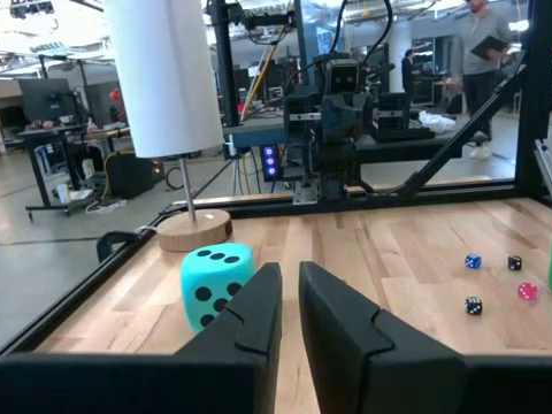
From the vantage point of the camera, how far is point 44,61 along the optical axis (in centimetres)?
482.4

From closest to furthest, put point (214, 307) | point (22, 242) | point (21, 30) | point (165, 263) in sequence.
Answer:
point (214, 307) < point (165, 263) < point (22, 242) < point (21, 30)

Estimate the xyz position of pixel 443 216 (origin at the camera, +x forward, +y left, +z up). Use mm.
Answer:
(675, -296, -17)

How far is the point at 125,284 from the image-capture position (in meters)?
0.542

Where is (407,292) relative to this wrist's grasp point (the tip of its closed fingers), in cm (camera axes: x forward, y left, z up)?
(34.1, -15.2, -8.2)

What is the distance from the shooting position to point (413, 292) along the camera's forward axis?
45.0 centimetres

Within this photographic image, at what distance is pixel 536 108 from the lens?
678 mm

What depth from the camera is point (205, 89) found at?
21.85 inches

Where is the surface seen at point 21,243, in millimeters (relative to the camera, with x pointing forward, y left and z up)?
(3163, 2264, -322)

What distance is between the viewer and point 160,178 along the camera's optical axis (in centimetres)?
446.0

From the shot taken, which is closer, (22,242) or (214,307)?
(214,307)

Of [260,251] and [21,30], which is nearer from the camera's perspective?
[260,251]

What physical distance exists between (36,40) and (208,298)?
5.809m

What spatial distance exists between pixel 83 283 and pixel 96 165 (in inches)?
157.58

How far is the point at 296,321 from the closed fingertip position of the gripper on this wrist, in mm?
327

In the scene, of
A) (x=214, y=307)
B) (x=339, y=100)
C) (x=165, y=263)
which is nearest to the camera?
(x=214, y=307)

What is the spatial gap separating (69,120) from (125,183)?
3.295 feet

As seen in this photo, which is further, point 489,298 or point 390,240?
point 390,240

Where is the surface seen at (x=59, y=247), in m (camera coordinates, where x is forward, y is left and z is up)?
(2.958, 1.787, -0.336)

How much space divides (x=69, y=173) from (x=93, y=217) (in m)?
0.619

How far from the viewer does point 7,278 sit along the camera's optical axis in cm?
252.5

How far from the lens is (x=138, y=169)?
4.108 meters

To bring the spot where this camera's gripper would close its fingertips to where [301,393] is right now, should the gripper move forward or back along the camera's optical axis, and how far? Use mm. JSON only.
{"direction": "forward", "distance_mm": 207}

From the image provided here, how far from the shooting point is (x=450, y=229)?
0.616 meters

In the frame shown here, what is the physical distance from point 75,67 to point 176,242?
5.373 meters

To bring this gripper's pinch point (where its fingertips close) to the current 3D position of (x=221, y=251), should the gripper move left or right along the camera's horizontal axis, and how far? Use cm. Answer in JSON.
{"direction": "left", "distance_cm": 6.7}

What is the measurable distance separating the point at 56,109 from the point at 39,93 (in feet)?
0.731
